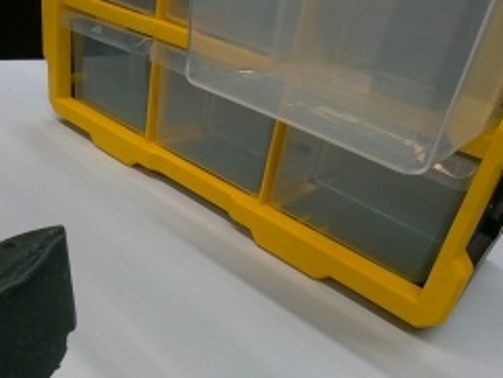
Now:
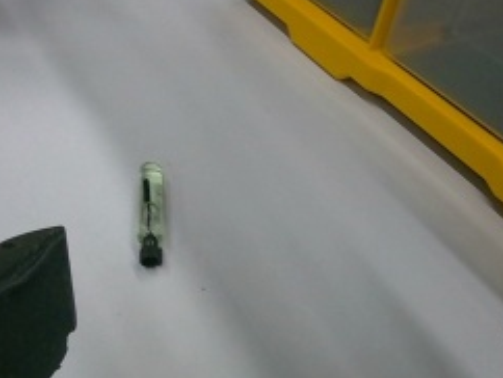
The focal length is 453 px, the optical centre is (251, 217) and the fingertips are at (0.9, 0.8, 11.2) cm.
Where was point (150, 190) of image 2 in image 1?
out of view
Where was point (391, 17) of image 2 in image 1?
[155, 119]
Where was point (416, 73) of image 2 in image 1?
[181, 154]
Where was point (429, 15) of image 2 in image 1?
[189, 120]
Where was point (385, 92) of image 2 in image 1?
[160, 168]
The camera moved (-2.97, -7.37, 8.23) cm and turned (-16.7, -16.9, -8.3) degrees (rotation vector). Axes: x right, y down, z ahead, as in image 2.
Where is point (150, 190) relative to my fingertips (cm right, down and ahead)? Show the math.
Match in image 1: out of view, so can't triangulate
Estimated depth ≈ 19.6 cm
Right of the camera = (x − centre x) × depth ÷ focal length = (150 − 251) × 19.6 ÷ 453 = -4.4 cm
Down from the camera = (y − centre y) × depth ÷ focal length = (190 − 217) × 19.6 ÷ 453 = -1.2 cm
From the fingertips = (right, down, depth) − fingertips = (-4.4, -1.2, 19.6) − (0.9, 0.8, 11.2) = (-5.3, -2.0, 8.4) cm
If I closed now, would that point be between the fingertips? no
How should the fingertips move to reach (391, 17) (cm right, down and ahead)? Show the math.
Match in image 1: (155, 119)
Lens distortion: small
Without the rotation = (155, 119) rotated by (16.7, 16.9, 8.3) degrees = (314, -35)
Parallax in x = 314 − 391 = -77 px
Pixels from centre = 314 − 251 = 63 px
Depth = (focal length × move right − pixels from centre × move ahead) ÷ parallax = (453 × (-2.97) − 63 × 8.23) ÷ (-77) = (-1345.41 − 518.49) ÷ (-77) = -1863.9 ÷ (-77) = 24.2 cm
Right of the camera = (x − centre x) × depth ÷ focal length = (391 − 251) × 24.2 ÷ 453 = 7.5 cm
Down from the camera = (y − centre y) × depth ÷ focal length = (17 − 217) × 24.2 ÷ 453 = -10.7 cm
From the fingertips = (right, down, depth) − fingertips = (7.5, -10.7, 24.2) − (0.9, 0.8, 11.2) = (6.6, -11.5, 13.0) cm
If I closed now, would that point be between the fingertips? no
